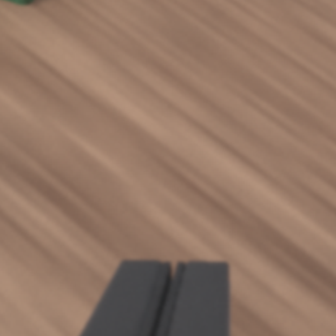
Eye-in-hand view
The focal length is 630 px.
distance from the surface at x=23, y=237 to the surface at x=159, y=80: 6 centimetres.
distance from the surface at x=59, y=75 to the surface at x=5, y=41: 2 centimetres.
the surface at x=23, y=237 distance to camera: 18 centimetres.
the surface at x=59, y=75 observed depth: 19 centimetres.
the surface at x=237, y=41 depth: 19 centimetres.
